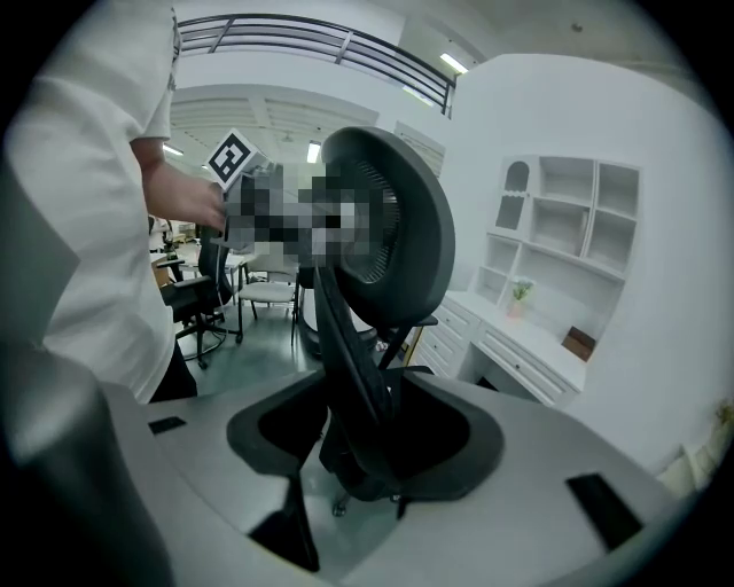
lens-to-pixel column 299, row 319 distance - 1.52 metres
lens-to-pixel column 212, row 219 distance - 0.20 metres
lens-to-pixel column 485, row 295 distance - 1.24 metres
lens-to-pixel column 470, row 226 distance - 1.45 metres
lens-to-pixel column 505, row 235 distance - 1.01 metres
